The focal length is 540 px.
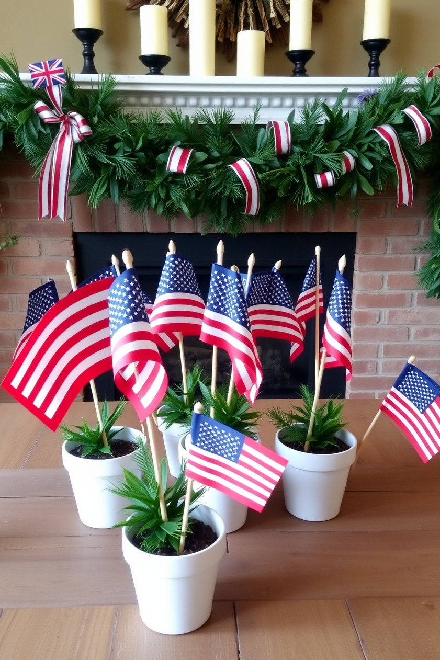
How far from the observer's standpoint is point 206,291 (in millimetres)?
2228

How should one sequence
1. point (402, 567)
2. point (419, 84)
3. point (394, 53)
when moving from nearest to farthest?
point (402, 567), point (419, 84), point (394, 53)

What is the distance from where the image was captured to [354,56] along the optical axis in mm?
2113

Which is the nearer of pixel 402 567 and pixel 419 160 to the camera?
pixel 402 567

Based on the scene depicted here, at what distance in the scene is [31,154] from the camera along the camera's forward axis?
1775 millimetres

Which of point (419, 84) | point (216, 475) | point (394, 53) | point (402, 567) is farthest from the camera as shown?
point (394, 53)

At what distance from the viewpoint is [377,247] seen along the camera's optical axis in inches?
84.5

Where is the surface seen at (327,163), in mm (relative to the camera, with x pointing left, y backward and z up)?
(-351, -1779, 541)

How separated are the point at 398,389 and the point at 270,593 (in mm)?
402

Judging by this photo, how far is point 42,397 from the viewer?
2.41 feet

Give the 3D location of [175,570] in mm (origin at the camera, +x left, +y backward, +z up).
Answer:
(52, -614, -278)

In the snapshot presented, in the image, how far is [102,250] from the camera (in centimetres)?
210

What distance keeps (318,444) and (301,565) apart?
0.19 m

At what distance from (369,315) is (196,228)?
78 cm

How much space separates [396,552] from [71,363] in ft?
1.82

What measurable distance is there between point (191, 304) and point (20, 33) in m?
1.74

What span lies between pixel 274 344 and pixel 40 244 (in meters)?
1.06

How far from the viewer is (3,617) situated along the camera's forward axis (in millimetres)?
664

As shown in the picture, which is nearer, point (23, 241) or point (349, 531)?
point (349, 531)

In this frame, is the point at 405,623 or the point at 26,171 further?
the point at 26,171

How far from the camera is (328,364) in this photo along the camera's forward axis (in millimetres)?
926

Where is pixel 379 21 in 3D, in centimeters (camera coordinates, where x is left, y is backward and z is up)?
(-55, -192, 107)

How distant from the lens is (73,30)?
189 cm
